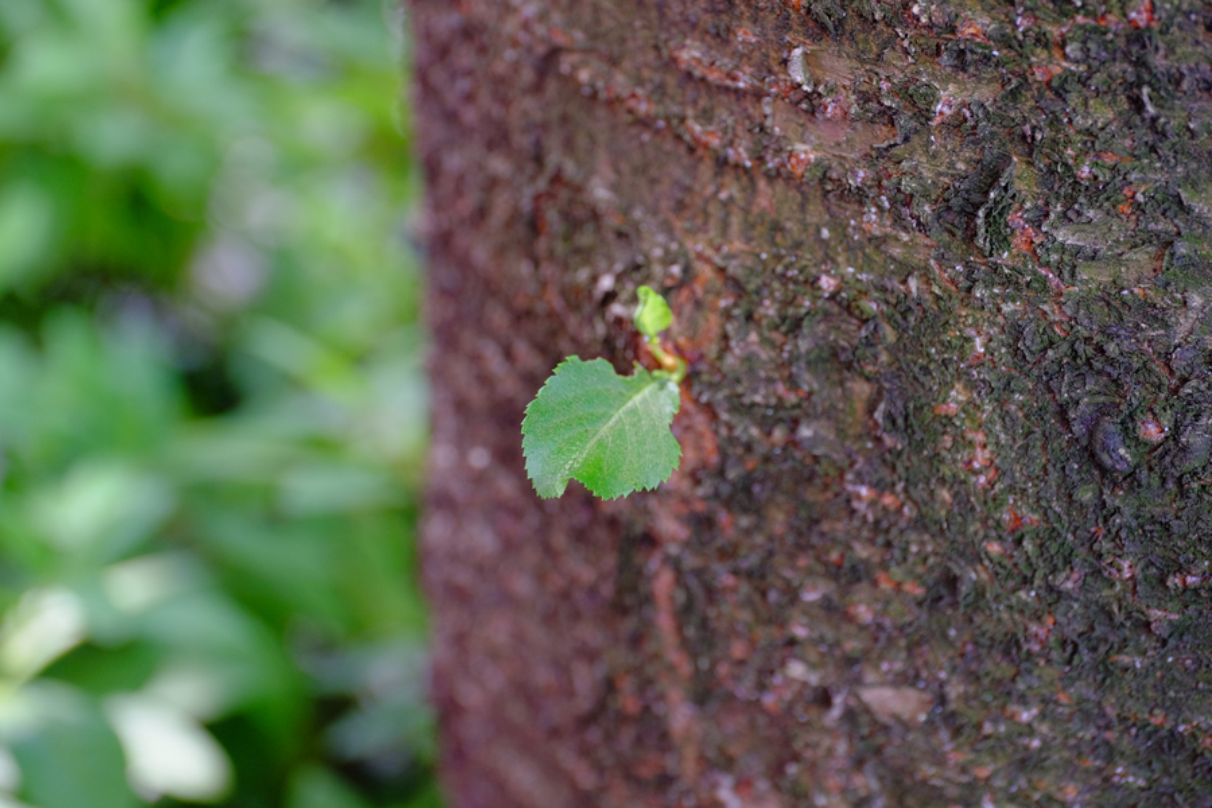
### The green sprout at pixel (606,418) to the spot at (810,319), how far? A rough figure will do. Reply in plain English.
The distance of the green sprout at pixel (606,418) from the spot at (810,319) is about 5 cm.

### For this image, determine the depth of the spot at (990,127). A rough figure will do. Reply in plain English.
The camera's distance to the spot at (990,127) comes out to 21 cm.

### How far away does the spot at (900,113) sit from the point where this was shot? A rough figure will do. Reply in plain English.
The spot at (900,113) lies at roughly 21 cm from the camera.

